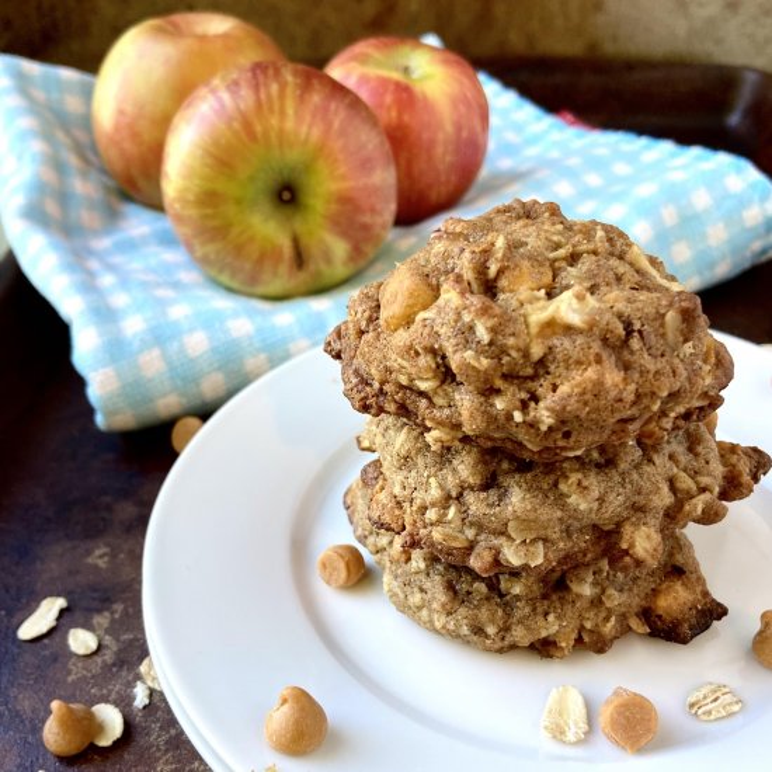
Along its longest axis, how long is the oatmeal cookie at (x=531, y=338) in millimetres? No need to be exact.

67

Does the apple at (x=277, y=180) measure less than 42 millimeters from side to side?

no

How wide is the scattered butterscotch chip at (x=628, y=719), for grasping purposes in millimetres? No need to be exact.

10

depth from camera for the scattered butterscotch chip at (x=628, y=719)
(in millimetres) No need to be exact.

246

